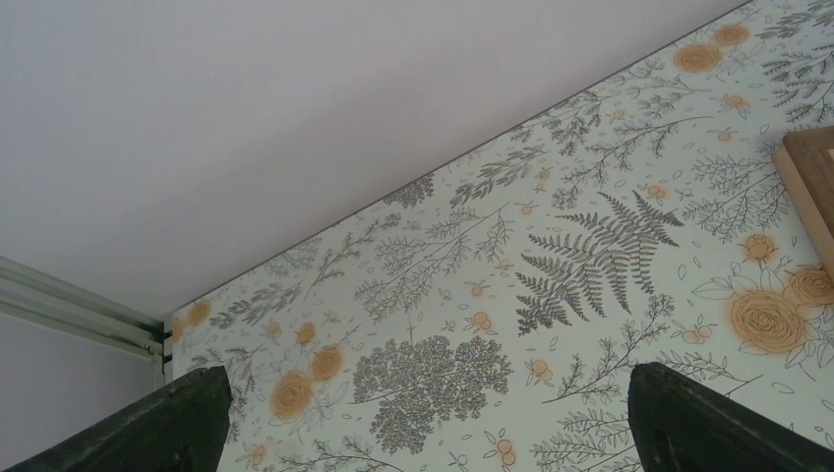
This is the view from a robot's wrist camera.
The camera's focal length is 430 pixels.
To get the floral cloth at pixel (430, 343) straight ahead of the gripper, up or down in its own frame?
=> down
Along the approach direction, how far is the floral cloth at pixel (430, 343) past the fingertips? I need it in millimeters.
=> approx. 209 millimeters
